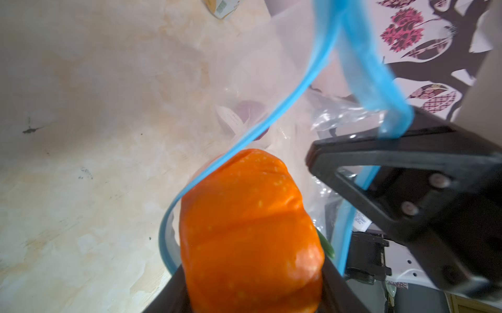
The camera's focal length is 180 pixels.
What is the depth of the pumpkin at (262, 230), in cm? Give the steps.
True span ≈ 5.4 cm
Edges: (179, 230), (316, 230)
Span in the image = 316 - 179 = 137 px
Distance = focal length * true span / span in the image = 180 * 5.4 / 137 = 7.1 cm
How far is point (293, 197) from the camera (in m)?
0.075
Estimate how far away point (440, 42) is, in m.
0.408
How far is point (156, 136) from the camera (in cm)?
25.0
